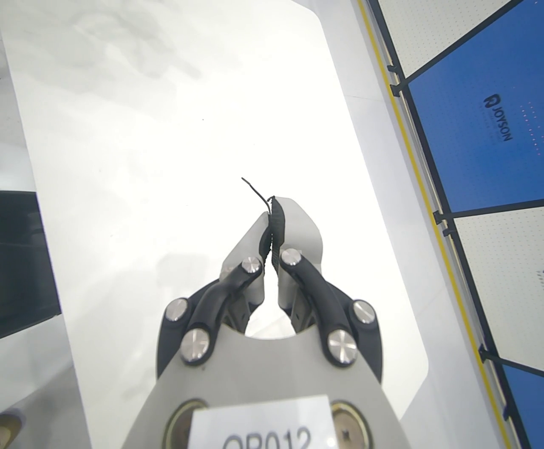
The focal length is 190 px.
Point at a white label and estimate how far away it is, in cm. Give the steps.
Location: (301, 423)
Edge pixels: (191, 422), (332, 422)
Span in the image = 332 - 191 = 141 px
Real span ≈ 3.4 cm
Depth = focal length × real span / span in the image = 190 × 3.4 / 141 = 4.6 cm
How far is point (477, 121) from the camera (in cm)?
157.9
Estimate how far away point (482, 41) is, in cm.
147.0
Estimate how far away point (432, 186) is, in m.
1.900
